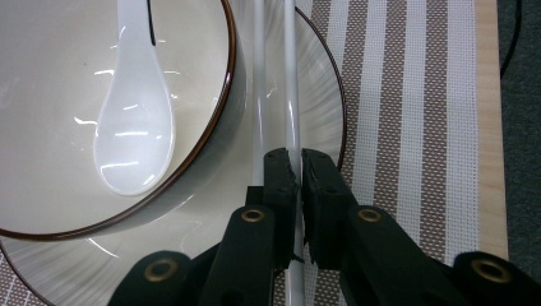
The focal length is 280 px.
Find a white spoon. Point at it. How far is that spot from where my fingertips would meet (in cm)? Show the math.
Where the fingertips would meet: at (292, 168), depth ≈ 11.2 cm
White spoon: at (134, 128), depth ≈ 12.7 cm
Ahead = object depth − fingertip depth = 12.7 − 11.2 = 1.5 cm
Right of the fingertips ≈ -7.1 cm
Down from the fingertips ≈ -1.8 cm
Straight-line distance = √(ahead² + right² + down²) = √(1.5² + (-7.1)² + (-1.8)²) = 7.5 cm
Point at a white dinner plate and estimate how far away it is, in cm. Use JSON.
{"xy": [323, 109], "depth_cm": 13.2}
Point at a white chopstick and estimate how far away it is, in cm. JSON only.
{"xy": [291, 82], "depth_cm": 11.1}
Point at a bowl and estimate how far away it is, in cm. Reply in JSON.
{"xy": [63, 96], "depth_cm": 13.7}
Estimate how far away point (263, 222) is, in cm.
6.7
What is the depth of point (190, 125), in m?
0.140
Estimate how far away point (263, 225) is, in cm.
6.6
